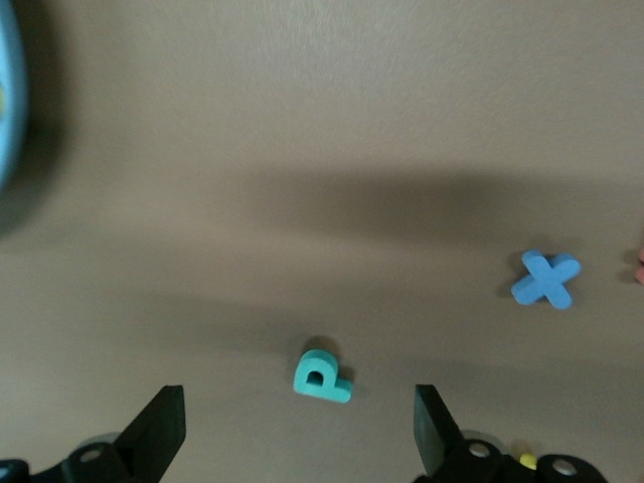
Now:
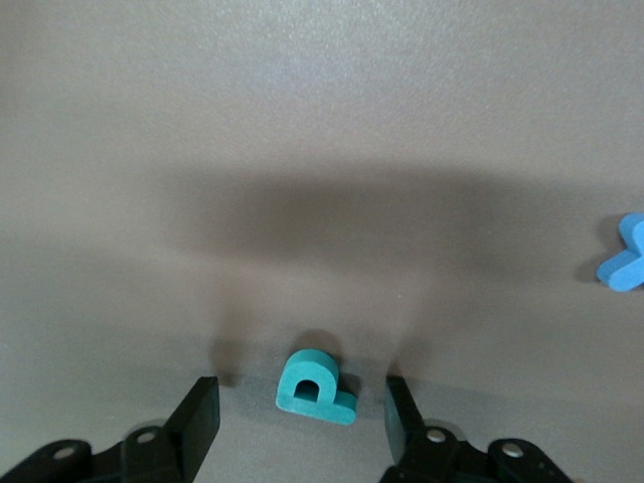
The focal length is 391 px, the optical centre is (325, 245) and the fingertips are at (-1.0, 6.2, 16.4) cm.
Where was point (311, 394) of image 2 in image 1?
[318, 381]
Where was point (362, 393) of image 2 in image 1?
[356, 380]
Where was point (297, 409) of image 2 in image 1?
[308, 391]
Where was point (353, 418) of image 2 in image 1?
[349, 397]
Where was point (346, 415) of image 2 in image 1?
[344, 395]
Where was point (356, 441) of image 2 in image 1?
[352, 414]
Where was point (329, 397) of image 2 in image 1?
[331, 383]
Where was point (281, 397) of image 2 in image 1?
[297, 384]
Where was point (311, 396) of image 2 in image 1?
[318, 383]
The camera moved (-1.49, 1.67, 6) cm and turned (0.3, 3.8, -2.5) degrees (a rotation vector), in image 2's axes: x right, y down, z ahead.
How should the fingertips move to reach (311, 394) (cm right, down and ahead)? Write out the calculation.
In image 1: (318, 381)
Lens distortion: small
Without the rotation = (318, 381) rotated by (-0.3, -3.8, 2.5) degrees = (286, 383)
Disparity in x = 286 − 311 = -25 px
Pixels from centre = 286 − 325 = -39 px
Depth = (focal length × move right − pixels from centre × move ahead) ÷ disparity = (391 × (-1.49) − (-39) × 6) ÷ (-25) = (-582.59 − (-234)) ÷ (-25) = -348.59 ÷ (-25) = 13.9 cm
Right of the camera = (x − centre x) × depth ÷ focal length = (311 − 325) × 13.9 ÷ 391 = -0.5 cm
Down from the camera = (y − centre y) × depth ÷ focal length = (394 − 245) × 13.9 ÷ 391 = 5.3 cm
Offset = (right, down, depth) − fingertips = (-0.5, 5.3, 13.9) − (-1.0, 6.2, 16.4) = (0.5, -0.9, -2.5) cm
Between the fingers? maybe
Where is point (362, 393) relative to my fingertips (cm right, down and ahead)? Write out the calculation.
In image 1: (356, 380)
Lens distortion: small
Without the rotation = (356, 380) rotated by (-0.3, -3.8, 2.5) degrees = (324, 383)
Disparity in x = 324 − 362 = -38 px
Pixels from centre = 324 − 325 = -1 px
Depth = (focal length × move right − pixels from centre × move ahead) ÷ disparity = (391 × (-1.49) − (-1) × 6) ÷ (-38) = (-582.59 − (-6)) ÷ (-38) = -576.59 ÷ (-38) = 15.2 cm
Right of the camera = (x − centre x) × depth ÷ focal length = (362 − 325) × 15.2 ÷ 391 = 1.4 cm
Down from the camera = (y − centre y) × depth ÷ focal length = (393 − 245) × 15.2 ÷ 391 = 5.8 cm
Offset = (right, down, depth) − fingertips = (1.4, 5.8, 15.2) − (-1.0, 6.2, 16.4) = (2.4, -0.4, -1.2) cm
Between the fingers? maybe
